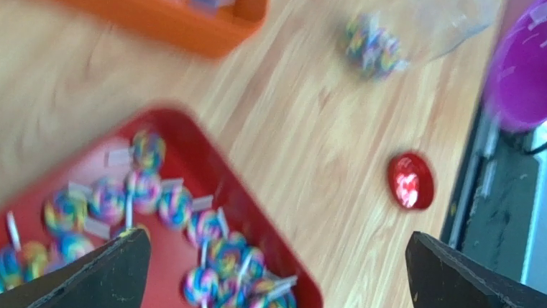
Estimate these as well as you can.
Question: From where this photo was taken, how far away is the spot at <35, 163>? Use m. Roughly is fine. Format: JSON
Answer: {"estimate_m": 0.29}

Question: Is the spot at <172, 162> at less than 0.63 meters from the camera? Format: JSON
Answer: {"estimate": true}

